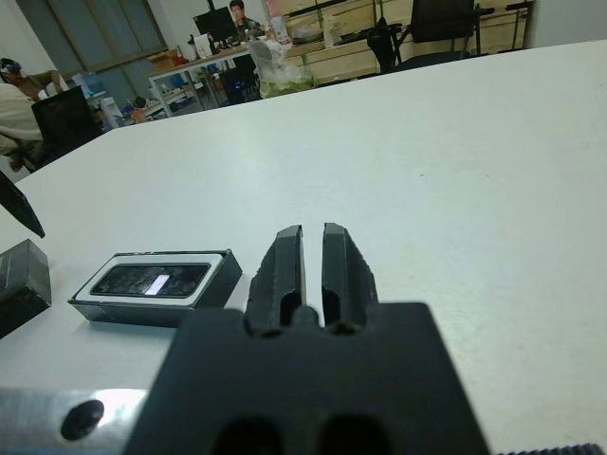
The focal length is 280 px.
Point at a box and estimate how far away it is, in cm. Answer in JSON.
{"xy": [139, 288], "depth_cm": 18.3}
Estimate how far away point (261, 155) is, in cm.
37.6
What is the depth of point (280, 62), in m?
2.38
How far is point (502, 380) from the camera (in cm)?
11.5
